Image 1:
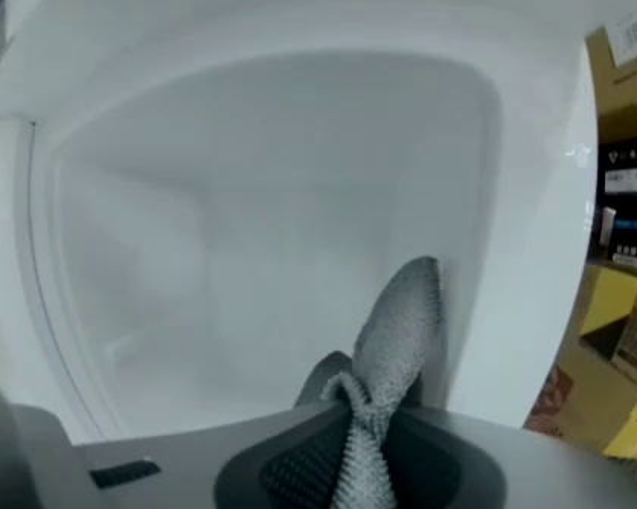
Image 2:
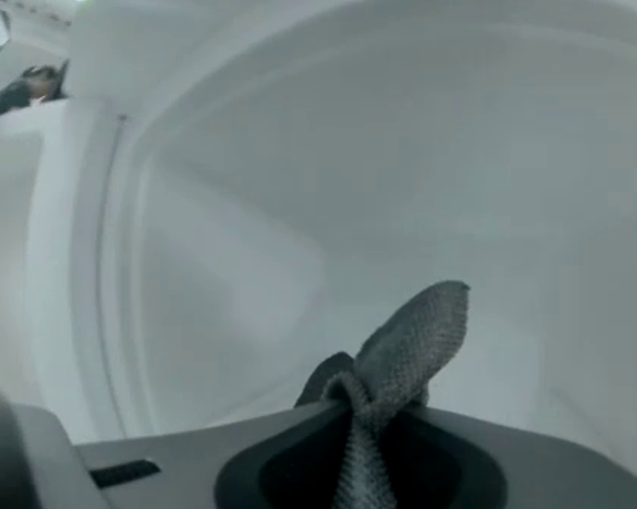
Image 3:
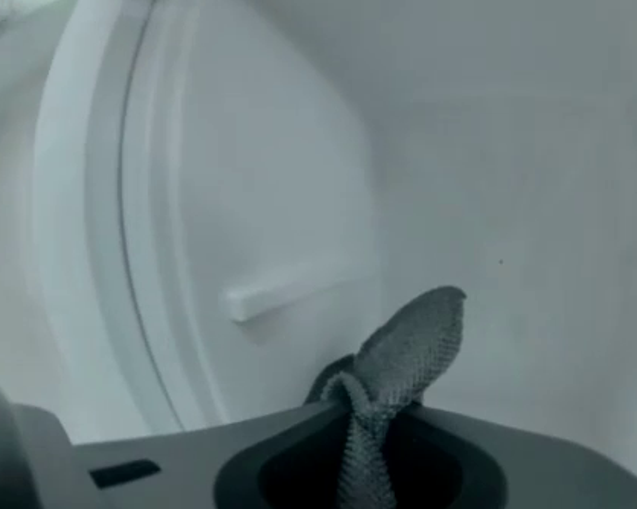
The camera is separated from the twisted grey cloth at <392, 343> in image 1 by 3.6 inches.
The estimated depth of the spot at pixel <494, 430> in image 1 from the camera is 1.9 inches.
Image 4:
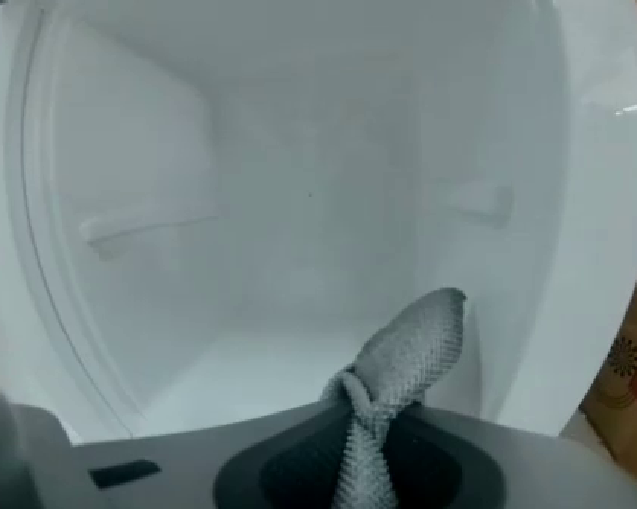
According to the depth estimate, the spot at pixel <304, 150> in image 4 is 8.1 inches from the camera.
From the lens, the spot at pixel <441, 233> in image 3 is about 6.2 inches away.
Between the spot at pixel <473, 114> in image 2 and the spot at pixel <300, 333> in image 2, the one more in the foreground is the spot at pixel <473, 114> in image 2.
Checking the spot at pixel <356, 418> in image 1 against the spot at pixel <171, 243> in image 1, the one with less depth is the spot at pixel <356, 418> in image 1.
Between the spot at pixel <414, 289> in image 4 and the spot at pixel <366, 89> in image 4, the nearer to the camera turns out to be the spot at pixel <366, 89> in image 4.
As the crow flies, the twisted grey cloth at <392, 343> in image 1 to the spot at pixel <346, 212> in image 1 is 6.0 inches.
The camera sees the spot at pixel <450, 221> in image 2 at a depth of 6.3 inches.
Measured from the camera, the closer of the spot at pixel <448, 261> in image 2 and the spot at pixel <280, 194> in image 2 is the spot at pixel <448, 261> in image 2.
